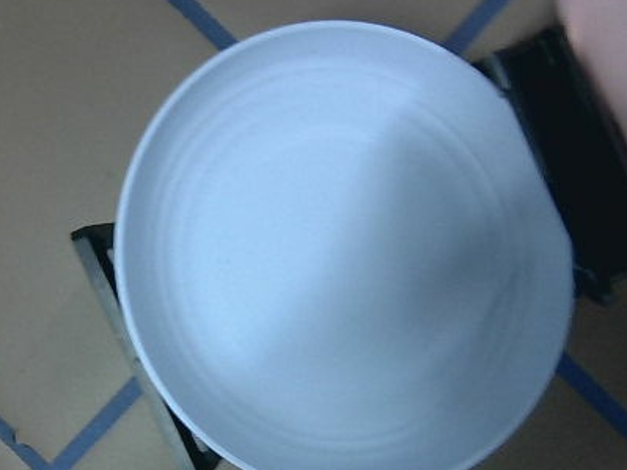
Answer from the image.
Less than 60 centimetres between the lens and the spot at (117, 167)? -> Yep
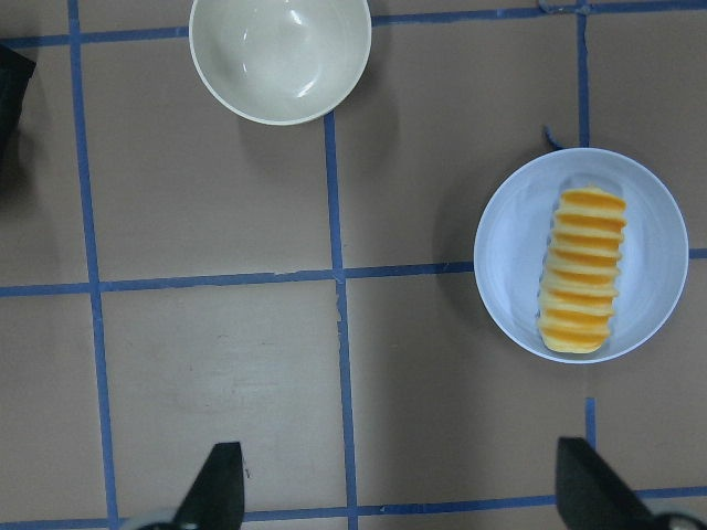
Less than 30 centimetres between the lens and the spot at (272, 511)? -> Nope
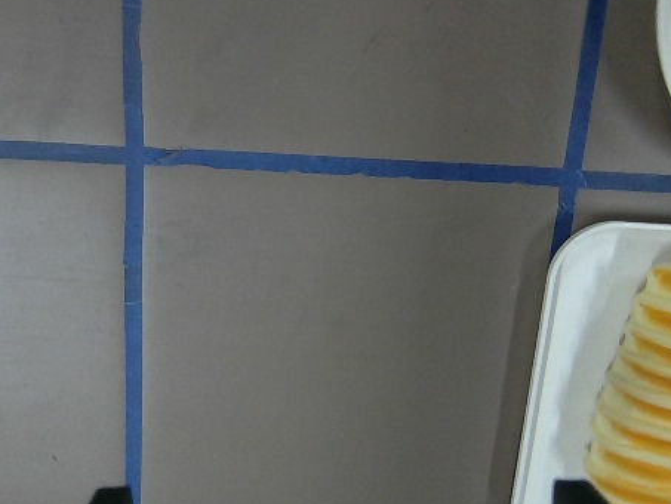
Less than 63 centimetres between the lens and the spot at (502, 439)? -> Yep
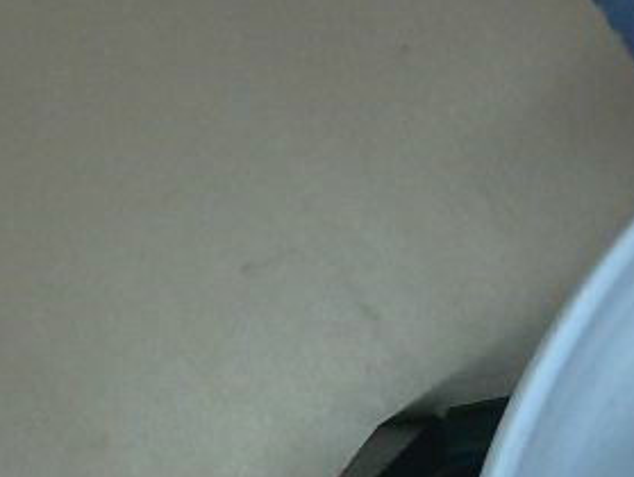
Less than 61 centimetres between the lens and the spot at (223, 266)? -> Yep
